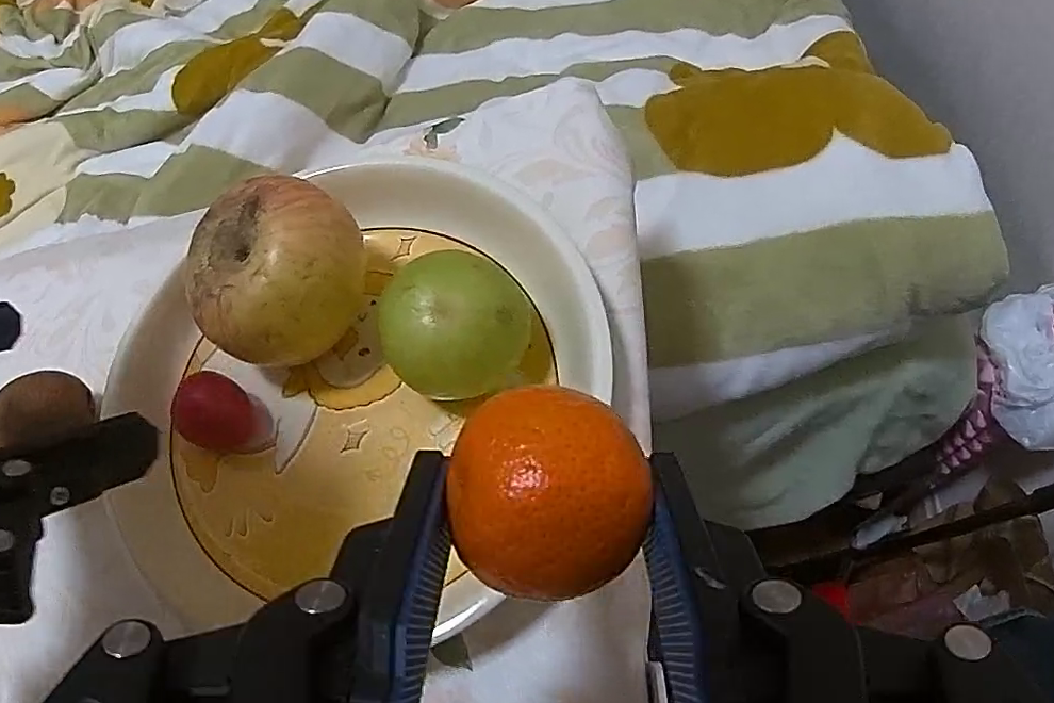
Hey, quick one: is the large apple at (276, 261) or the orange at (548, 483) the smaller object in real life?
the orange
Which direction, right or left, would a robot push the orange at (548, 483) to get it to the large apple?
left
For the large apple to end up at the green fruit at (454, 319), does it shift right or left?
right
Is the green fruit at (454, 319) less than 9 cm wide from edge to edge? Reply YES or NO.
YES
Getting the orange at (548, 483) to the small red fruit at (217, 415) means moving it which way on screen, right or left?
left
Okay, so there's the orange at (548, 483). Is the small red fruit at (217, 415) closer to the camera than that, or farther?
farther
Does sliding the large apple across to the orange at (548, 483) bring it closer to the camera or take it farther from the camera?
closer
